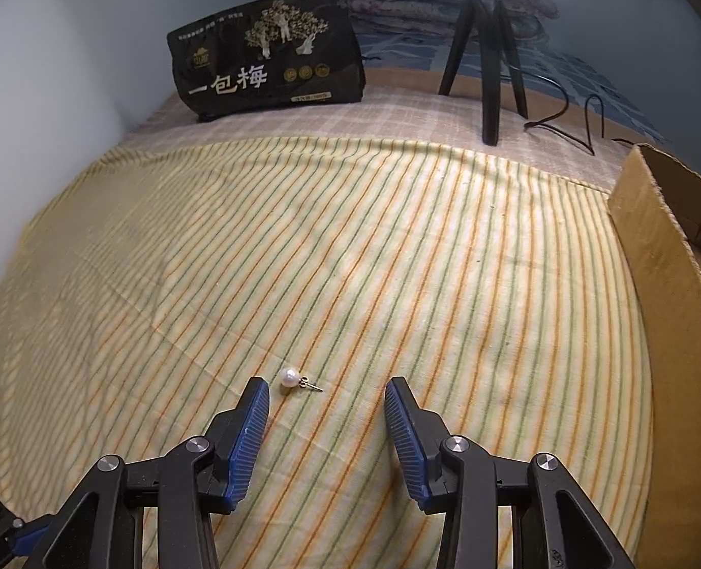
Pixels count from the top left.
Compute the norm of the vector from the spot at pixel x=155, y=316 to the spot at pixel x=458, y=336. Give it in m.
around 0.168 m

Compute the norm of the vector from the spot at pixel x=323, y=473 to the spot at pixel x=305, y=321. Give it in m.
around 0.072 m

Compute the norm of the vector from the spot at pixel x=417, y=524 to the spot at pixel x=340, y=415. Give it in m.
around 0.056 m

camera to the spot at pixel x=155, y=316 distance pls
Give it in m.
around 0.161 m

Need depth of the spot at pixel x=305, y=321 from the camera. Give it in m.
around 0.149 m

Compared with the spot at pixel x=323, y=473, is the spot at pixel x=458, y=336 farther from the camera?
yes

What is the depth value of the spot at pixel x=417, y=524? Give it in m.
around 0.091 m

